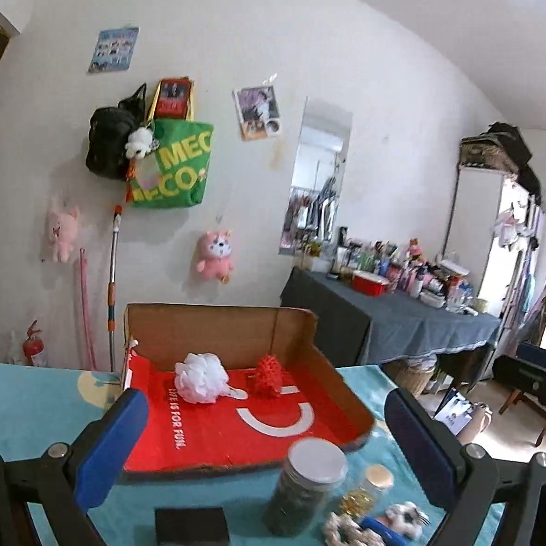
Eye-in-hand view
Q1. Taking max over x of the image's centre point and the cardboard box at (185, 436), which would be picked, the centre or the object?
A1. the centre

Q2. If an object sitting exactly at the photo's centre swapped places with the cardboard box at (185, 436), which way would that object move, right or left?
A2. left

